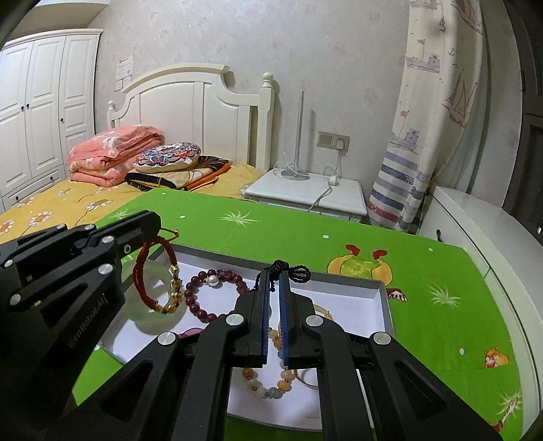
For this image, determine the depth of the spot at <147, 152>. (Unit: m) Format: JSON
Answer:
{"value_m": 0.973}
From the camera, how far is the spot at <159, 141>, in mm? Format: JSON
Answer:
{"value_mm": 1328}
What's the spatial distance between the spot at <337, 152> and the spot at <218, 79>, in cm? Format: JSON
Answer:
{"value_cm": 82.4}
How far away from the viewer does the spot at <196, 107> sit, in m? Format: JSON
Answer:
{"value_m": 1.192}
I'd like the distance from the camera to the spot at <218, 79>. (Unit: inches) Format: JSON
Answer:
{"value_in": 42.0}
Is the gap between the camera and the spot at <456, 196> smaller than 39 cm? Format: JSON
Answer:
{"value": false}
